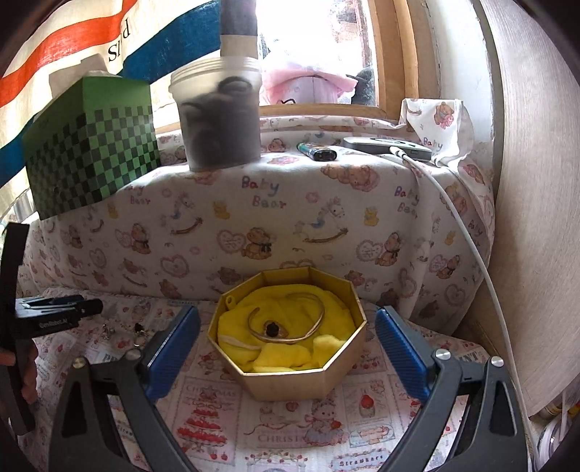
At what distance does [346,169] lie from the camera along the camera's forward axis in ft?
0.557

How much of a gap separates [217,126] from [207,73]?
5.1 cm

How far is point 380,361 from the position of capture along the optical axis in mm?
168

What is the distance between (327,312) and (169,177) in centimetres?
18.9

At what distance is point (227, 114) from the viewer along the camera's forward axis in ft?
0.546

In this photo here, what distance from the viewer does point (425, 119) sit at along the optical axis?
0.207 meters

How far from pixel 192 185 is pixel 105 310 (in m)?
0.221

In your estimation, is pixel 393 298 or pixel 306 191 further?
pixel 393 298

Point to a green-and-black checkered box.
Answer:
(90,145)

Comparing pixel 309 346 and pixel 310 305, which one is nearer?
pixel 309 346

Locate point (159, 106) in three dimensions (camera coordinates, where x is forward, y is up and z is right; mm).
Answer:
(226, 192, -180)

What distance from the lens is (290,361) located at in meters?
0.145

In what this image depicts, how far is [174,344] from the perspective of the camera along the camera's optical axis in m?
0.077

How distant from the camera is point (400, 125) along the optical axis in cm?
24.9

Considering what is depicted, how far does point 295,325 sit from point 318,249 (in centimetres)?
7.2

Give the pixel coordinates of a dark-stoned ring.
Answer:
(272, 328)

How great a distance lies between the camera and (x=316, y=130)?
0.830ft

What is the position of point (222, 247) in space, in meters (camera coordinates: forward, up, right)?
(0.210, -0.002, -0.064)

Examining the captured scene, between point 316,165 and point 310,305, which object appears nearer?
point 316,165
